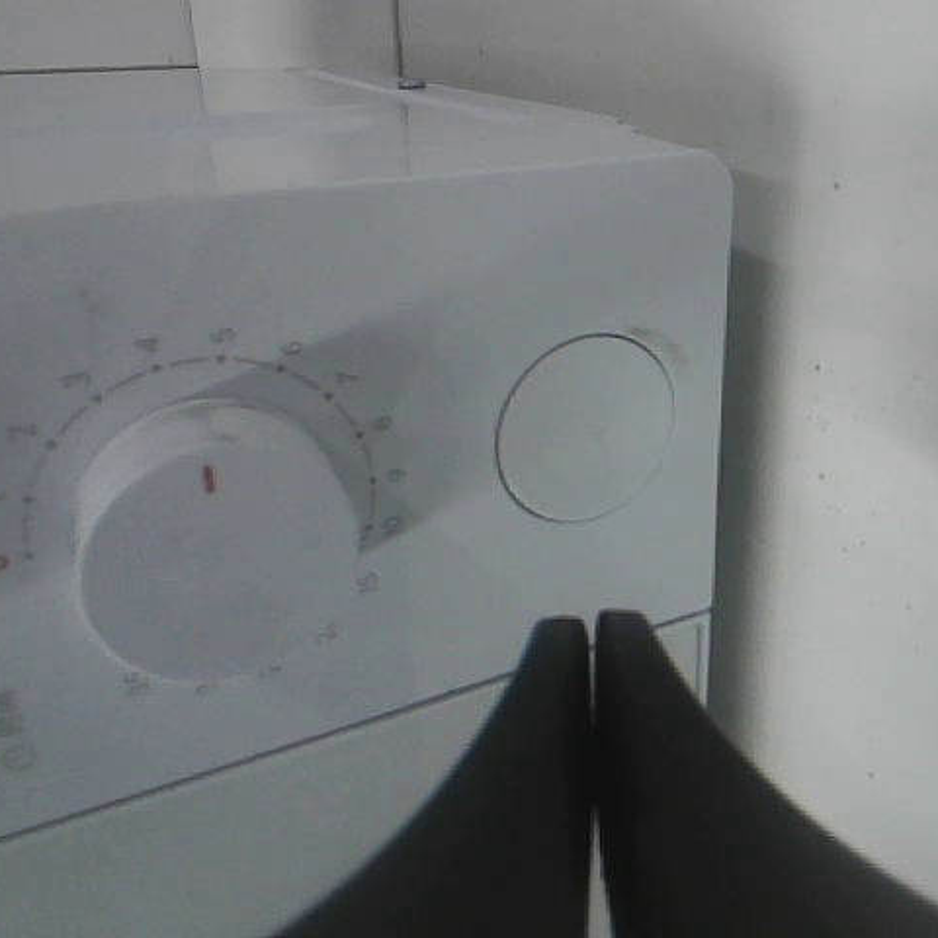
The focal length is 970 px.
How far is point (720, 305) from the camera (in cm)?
17.6
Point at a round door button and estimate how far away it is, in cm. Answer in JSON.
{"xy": [587, 426], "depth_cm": 17.2}
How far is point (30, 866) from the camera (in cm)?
15.2
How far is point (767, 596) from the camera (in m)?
0.204
